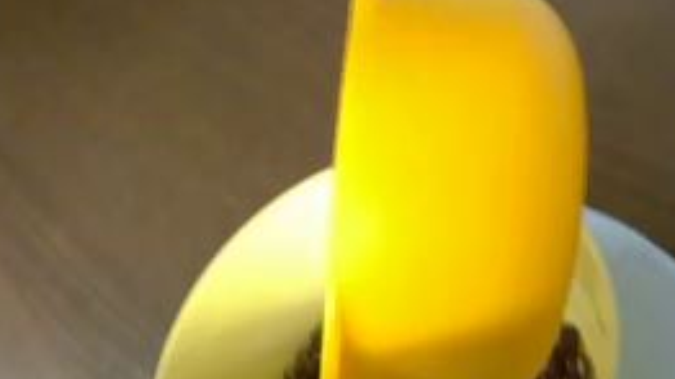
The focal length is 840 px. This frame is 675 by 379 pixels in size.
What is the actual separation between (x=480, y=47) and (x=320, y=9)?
12.57 inches

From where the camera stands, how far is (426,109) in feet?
0.371

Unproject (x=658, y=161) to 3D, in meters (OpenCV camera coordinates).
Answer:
(0.110, -0.009, 0.287)

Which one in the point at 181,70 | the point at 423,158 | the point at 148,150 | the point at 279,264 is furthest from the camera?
the point at 181,70

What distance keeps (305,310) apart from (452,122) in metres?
0.143

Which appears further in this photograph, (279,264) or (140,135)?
(140,135)

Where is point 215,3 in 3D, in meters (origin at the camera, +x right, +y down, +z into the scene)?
(-0.068, -0.103, 0.476)

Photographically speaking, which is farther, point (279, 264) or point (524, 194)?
point (279, 264)

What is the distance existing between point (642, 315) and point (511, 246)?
11.9cm

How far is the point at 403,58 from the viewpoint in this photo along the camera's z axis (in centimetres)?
11.5

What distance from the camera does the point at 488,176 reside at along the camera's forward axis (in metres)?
0.112

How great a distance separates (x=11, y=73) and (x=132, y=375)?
280 millimetres

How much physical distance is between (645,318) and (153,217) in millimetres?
247

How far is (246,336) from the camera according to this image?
237 millimetres

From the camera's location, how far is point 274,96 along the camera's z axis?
0.404 metres

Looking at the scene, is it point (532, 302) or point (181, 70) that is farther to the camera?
point (181, 70)

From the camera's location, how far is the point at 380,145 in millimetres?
111

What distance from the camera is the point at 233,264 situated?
0.768 ft

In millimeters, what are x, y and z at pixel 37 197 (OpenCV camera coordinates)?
(-161, 5, 450)

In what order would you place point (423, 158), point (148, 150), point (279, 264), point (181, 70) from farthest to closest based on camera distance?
point (181, 70)
point (148, 150)
point (279, 264)
point (423, 158)

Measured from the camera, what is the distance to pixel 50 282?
40.3 centimetres

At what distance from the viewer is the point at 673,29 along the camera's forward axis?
317 mm
